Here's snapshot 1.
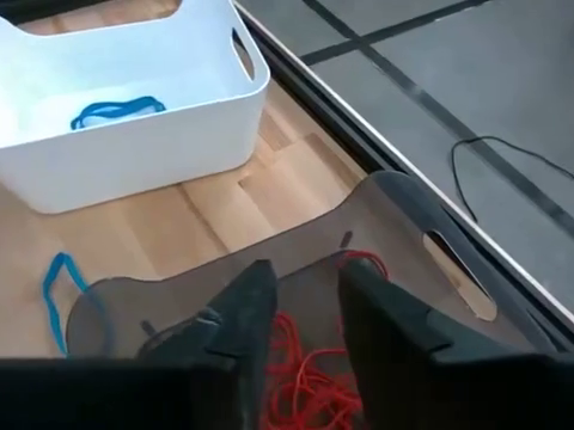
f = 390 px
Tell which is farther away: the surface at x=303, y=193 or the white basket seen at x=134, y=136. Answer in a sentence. Checking the surface at x=303, y=193 against the white basket seen at x=134, y=136, the farther from the camera turns out to be the surface at x=303, y=193.
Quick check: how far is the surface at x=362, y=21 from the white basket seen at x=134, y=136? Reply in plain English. Straight-line distance, the surface at x=362, y=21 to the white basket seen at x=134, y=136: 79.8 inches.
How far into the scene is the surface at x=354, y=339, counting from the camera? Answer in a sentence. From where the picture was taken, the surface at x=354, y=339 is about 3.6 inches away.
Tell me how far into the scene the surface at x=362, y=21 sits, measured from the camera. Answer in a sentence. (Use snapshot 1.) From where the picture was taken, the surface at x=362, y=21 is about 77.7 inches away.
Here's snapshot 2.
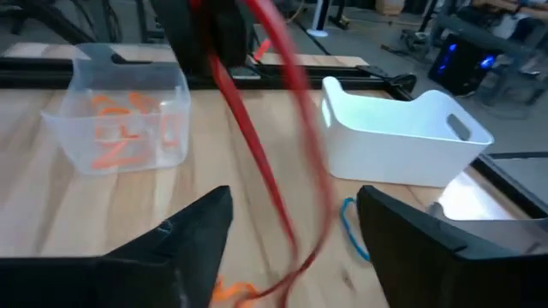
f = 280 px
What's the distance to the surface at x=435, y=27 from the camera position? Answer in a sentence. The surface at x=435, y=27 sits 134.1 inches from the camera.
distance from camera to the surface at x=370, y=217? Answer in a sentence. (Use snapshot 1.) The surface at x=370, y=217 has a depth from the camera of 11.9 inches.
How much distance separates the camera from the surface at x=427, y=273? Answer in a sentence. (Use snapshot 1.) The surface at x=427, y=273 appears at a camera distance of 11.2 inches.
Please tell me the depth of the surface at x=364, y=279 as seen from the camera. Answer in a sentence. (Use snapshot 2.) The surface at x=364, y=279 lies at roughly 10.2 inches from the camera.
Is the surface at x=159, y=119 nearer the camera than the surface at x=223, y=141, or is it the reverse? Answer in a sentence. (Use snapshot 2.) Of the surface at x=159, y=119 and the surface at x=223, y=141, nearest the camera position is the surface at x=159, y=119.
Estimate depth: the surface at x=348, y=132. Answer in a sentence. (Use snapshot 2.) As far as I can tell, the surface at x=348, y=132 is 12.3 inches from the camera.
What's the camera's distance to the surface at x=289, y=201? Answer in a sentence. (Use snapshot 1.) Seen from the camera, the surface at x=289, y=201 lies at a depth of 12.2 inches.
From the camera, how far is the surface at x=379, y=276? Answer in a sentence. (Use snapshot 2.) From the lens, the surface at x=379, y=276 is about 3.5 inches away.
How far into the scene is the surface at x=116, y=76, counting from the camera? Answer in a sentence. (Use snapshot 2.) Along the camera's viewing axis, the surface at x=116, y=76 is 16.9 inches out.
